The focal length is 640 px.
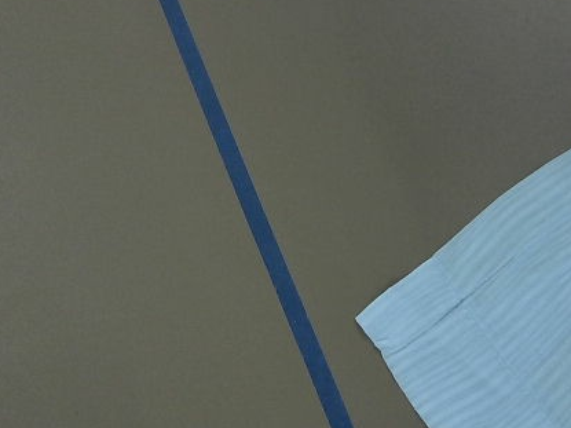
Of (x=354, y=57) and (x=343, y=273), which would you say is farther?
(x=354, y=57)

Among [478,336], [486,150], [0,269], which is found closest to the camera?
[478,336]

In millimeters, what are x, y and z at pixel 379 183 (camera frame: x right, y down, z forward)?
(48, -16, 325)

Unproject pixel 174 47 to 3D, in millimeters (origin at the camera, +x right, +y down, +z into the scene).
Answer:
(-61, -92, 362)

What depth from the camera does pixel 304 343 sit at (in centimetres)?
31.0

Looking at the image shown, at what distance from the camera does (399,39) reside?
34.4 cm

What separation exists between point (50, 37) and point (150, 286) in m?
0.157

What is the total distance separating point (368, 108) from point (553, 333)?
0.147m

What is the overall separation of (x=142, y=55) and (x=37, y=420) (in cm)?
19.7

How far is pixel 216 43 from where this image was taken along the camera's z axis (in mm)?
359

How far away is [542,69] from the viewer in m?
0.328

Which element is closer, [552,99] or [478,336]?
[478,336]

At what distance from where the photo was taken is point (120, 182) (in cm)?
34.6

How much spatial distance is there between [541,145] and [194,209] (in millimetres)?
181

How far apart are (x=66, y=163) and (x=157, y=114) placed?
0.054m

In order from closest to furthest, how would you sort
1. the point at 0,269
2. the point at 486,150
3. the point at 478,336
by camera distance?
the point at 478,336, the point at 486,150, the point at 0,269

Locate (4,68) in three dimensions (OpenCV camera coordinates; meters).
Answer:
(-0.156, -0.081, 0.373)

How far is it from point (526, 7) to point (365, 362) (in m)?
0.208

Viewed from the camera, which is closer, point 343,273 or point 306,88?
point 343,273

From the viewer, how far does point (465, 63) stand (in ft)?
1.099

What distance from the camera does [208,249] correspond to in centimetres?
32.9

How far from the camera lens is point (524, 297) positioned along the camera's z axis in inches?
11.72

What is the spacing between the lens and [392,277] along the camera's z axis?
0.312 meters
